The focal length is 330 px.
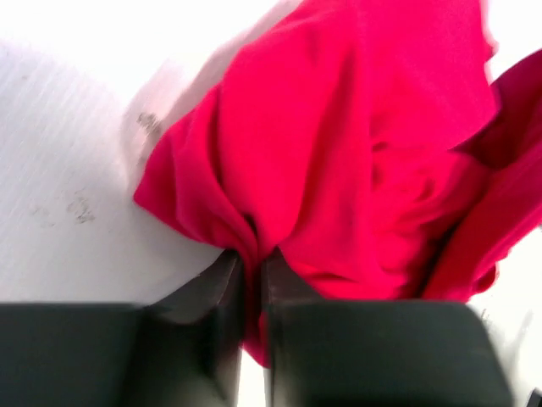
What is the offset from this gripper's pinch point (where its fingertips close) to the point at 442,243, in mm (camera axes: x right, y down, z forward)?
(106, 3, 39)

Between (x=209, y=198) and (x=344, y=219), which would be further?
(x=344, y=219)

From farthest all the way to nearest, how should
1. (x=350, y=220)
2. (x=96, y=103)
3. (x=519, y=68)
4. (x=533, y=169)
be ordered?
(x=519, y=68)
(x=533, y=169)
(x=350, y=220)
(x=96, y=103)

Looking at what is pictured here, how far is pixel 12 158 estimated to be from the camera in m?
0.095

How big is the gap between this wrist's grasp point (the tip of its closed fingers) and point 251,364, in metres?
0.067

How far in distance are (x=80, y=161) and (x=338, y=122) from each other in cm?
8.9

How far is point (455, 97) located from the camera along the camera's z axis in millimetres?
136

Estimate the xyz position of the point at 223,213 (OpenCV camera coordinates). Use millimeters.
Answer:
(-15, 1, 114)

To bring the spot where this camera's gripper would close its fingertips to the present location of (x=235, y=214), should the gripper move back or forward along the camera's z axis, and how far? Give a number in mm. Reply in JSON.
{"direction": "back", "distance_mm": 35}

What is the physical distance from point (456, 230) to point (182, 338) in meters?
0.183

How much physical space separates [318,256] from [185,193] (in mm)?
62

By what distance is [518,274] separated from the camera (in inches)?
16.66

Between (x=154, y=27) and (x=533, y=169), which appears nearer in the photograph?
(x=154, y=27)

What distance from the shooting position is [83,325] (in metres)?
0.032

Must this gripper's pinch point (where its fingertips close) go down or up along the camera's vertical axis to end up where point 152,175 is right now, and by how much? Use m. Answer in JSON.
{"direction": "up", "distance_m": 0.028}

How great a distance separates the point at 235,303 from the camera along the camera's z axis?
107 mm

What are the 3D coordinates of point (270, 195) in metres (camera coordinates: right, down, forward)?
(0.001, -0.005, 0.119)

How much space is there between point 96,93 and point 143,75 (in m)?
0.016

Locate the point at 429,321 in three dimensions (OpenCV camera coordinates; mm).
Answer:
(16, 11, 33)

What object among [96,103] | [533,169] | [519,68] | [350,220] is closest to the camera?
[96,103]

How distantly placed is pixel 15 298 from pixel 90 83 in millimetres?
71

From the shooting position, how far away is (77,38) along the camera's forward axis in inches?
3.86

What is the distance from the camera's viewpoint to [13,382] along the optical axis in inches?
1.16

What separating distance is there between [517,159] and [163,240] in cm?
17.3

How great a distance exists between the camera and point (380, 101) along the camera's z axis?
13.2cm

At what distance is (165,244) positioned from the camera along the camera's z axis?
12.9cm

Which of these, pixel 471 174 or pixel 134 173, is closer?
pixel 134 173
